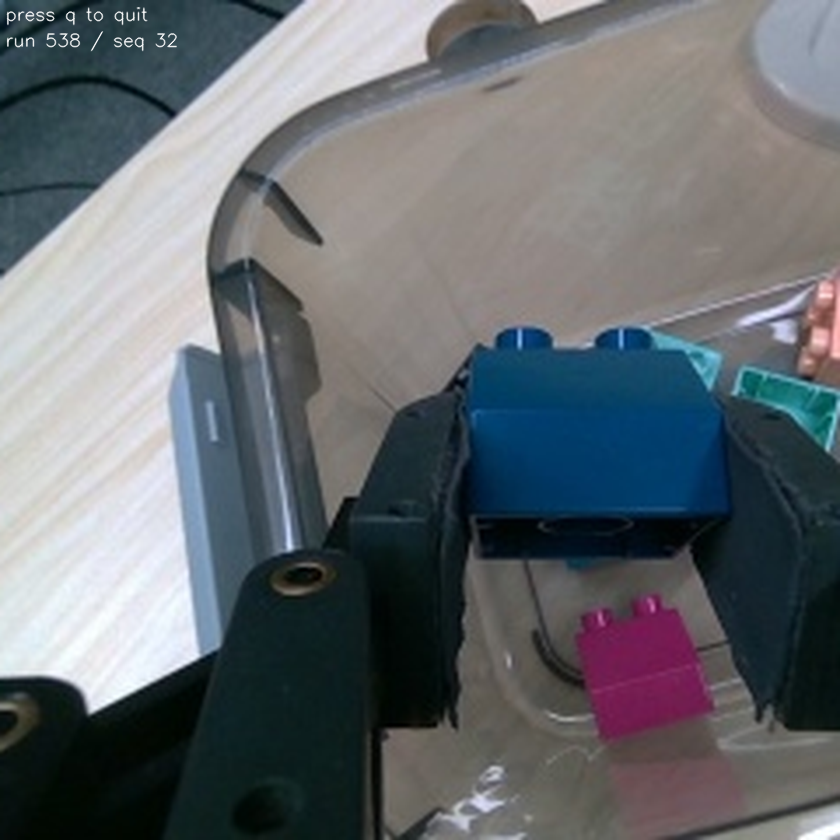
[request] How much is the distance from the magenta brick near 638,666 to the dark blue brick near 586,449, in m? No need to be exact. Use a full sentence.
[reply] Between the magenta brick near 638,666 and the dark blue brick near 586,449, the distance is 0.13 m.
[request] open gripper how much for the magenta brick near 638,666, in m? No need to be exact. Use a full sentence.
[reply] The magenta brick near 638,666 is roughly 0.03 m across.
